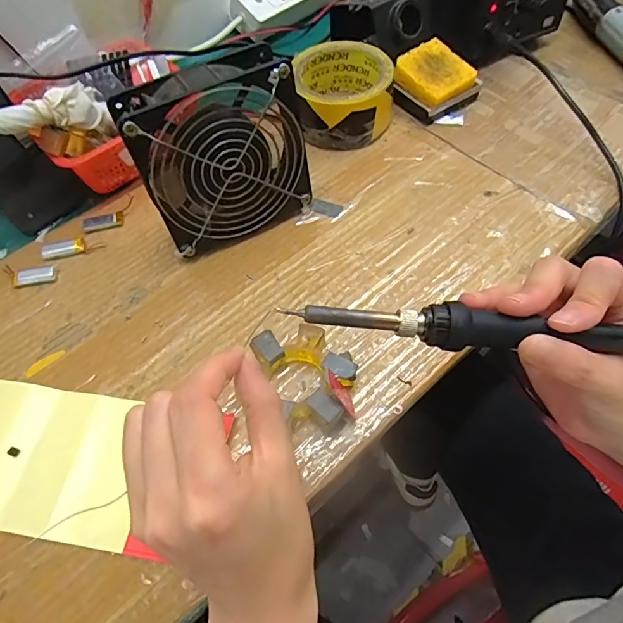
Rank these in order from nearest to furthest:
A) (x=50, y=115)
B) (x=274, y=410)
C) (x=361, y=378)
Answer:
(x=274, y=410) < (x=361, y=378) < (x=50, y=115)

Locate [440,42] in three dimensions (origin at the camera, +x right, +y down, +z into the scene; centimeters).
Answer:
(12.6, -26.4, 44.1)

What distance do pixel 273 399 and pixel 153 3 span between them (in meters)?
0.474

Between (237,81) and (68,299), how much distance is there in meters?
0.211

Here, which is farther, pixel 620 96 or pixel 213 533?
pixel 620 96

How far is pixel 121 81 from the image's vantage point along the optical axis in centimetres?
42.8

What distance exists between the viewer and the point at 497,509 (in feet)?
1.620

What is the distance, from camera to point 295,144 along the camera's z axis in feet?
1.104

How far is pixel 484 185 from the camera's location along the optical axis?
0.391 metres

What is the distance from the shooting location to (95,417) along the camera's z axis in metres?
0.305

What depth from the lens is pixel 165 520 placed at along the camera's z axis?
0.159 m

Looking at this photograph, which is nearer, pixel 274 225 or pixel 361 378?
pixel 361 378

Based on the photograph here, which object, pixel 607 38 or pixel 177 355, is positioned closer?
pixel 177 355

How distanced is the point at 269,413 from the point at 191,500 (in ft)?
0.165

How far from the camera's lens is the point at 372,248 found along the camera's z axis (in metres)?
0.363

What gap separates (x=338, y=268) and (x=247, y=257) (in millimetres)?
75

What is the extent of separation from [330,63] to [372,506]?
0.887m

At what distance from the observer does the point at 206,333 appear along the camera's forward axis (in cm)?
33.3

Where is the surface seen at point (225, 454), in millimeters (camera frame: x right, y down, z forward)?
(-31, 52, 165)

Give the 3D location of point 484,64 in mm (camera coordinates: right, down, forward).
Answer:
(181, -259, 472)

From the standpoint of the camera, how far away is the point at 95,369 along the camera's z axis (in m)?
0.323

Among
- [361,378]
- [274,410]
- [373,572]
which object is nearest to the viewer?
[274,410]

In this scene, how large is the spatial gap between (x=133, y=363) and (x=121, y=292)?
2.58 inches
